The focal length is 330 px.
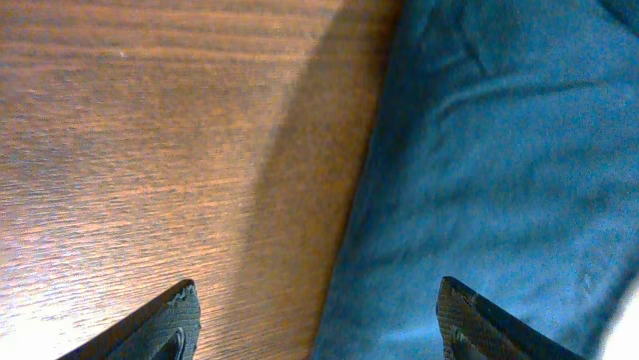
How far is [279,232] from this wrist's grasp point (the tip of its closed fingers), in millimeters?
60

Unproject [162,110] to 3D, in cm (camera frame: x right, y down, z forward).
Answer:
(-6.1, -2.7, 12.3)

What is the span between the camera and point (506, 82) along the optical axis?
172 mm

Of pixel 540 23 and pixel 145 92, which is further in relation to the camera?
pixel 540 23

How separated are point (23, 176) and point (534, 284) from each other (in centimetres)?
28.5

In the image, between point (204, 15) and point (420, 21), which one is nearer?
point (204, 15)

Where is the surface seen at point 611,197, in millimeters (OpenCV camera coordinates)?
(206, 12, 228)

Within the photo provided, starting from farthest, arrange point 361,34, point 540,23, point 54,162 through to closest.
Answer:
point 540,23, point 361,34, point 54,162

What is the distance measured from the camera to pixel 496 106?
0.175m

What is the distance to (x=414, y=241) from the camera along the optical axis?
17.7 centimetres

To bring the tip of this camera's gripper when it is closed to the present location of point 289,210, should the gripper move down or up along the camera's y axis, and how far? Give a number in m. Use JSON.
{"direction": "up", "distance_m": 0.020}

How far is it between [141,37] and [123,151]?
42mm

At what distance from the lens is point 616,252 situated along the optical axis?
0.246m

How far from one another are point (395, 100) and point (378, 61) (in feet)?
0.065

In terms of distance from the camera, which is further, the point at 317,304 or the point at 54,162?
the point at 317,304

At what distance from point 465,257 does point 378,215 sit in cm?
6.9

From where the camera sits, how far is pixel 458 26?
154mm

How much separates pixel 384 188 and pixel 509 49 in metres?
0.097

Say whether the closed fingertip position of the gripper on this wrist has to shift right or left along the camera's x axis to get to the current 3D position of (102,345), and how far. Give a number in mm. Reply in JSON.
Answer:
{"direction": "left", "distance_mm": 40}

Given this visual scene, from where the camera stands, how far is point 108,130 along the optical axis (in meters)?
0.118

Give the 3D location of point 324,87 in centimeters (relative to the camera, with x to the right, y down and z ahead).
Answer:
(0.1, -4.1, 14.2)

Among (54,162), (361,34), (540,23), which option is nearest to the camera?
(54,162)

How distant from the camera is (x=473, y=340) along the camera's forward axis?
7.4cm

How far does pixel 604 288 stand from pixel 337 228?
9.46 inches

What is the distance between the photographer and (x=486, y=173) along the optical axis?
0.606 feet

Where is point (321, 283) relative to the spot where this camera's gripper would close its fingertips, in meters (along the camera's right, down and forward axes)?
(0.001, 0.019, 0.072)

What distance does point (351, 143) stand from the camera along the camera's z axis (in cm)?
15.3
